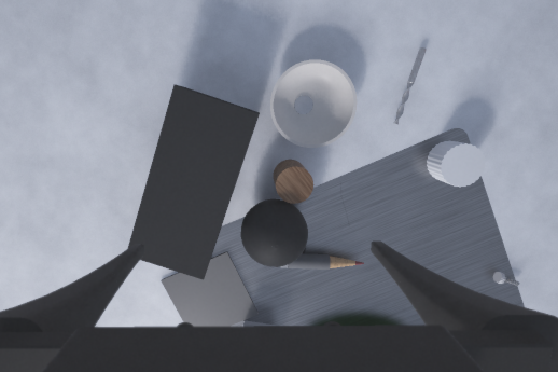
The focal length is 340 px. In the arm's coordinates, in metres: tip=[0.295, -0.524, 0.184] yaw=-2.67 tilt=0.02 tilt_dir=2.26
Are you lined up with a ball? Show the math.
Ball: pixel (274, 233)
Going straight down, the gripper lands at: (254, 169)
Offset right in the image ≈ 0.016 m
Offset up in the image ≈ -0.046 m
Image right, in the arm's axes = (cos(yaw), sin(yaw)) = (cos(-2.67), sin(-2.67)) = (-0.891, -0.454)
Image up, in the arm's axes = (-sin(yaw), cos(yaw)) = (0.454, -0.891)
Move = offset right · image right + offset up · image up = 0.016 · (-0.891, -0.454) + (-0.046) · (0.454, -0.891) = (-0.035, 0.034) m
Target = tip + move = (0.295, -0.524) + (-0.035, 0.034) = (0.260, -0.490) m
Length of the move = √((-0.035)² + 0.034²) = 0.049 m
Lined up (within 0.02 m)? 0.049 ≥ 0.02, so no
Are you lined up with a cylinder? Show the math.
Cylinder: pixel (292, 181)
Going straight down, the gripper lands at: (254, 169)
Offset right in the image ≈ 0.035 m
Offset up in the image ≈ -0.003 m
Image right, in the arm's axes = (cos(yaw), sin(yaw)) = (cos(-2.67), sin(-2.67)) = (-0.891, -0.454)
Image up, in the arm's axes = (-sin(yaw), cos(yaw)) = (0.454, -0.891)
Move = offset right · image right + offset up · image up = 0.035 · (-0.891, -0.454) + (-0.003) · (0.454, -0.891) = (-0.033, -0.013) m
Target = tip + move = (0.295, -0.524) + (-0.033, -0.013) = (0.262, -0.537) m
Length of the move = √((-0.033)² + (-0.013)²) = 0.035 m
Lined up (within 0.02 m)? 0.035 ≥ 0.02, so no
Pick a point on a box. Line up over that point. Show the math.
Box: pixel (192, 180)
Going straight down, the gripper lands at: (254, 169)
Offset right in the image ≈ -0.058 m
Offset up in the image ≈ 0.001 m
Image right, in the arm's axes = (cos(yaw), sin(yaw)) = (cos(-2.67), sin(-2.67)) = (-0.891, -0.454)
Image up, in the arm's axes = (-sin(yaw), cos(yaw)) = (0.454, -0.891)
Move = offset right · image right + offset up · image up = -0.058 · (-0.891, -0.454) + 0.001 · (0.454, -0.891) = (0.052, 0.025) m
Target = tip + move = (0.295, -0.524) + (0.052, 0.025) = (0.347, -0.499) m
Length of the move = √(0.052² + 0.025²) = 0.058 m
Already lined up (within 0.02 m)? 0.058 ≥ 0.02, so no
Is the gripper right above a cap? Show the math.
Cap: pixel (456, 163)
Going straight down, the gripper lands at: (254, 169)
Offset right in the image ≈ 0.195 m
Offset up in the image ≈ 0.007 m
Image right, in the arm's axes = (cos(yaw), sin(yaw)) = (cos(-2.67), sin(-2.67)) = (-0.891, -0.454)
Image up, in the arm's axes = (-sin(yaw), cos(yaw)) = (0.454, -0.891)
Move = offset right · image right + offset up · image up = 0.195 · (-0.891, -0.454) + 0.007 · (0.454, -0.891) = (-0.171, -0.095) m
Target = tip + move = (0.295, -0.524) + (-0.171, -0.095) = (0.124, -0.619) m
Length of the move = √((-0.171)² + (-0.095)²) = 0.196 m
Lined up (within 0.02 m)? 0.196 ≥ 0.02, so no
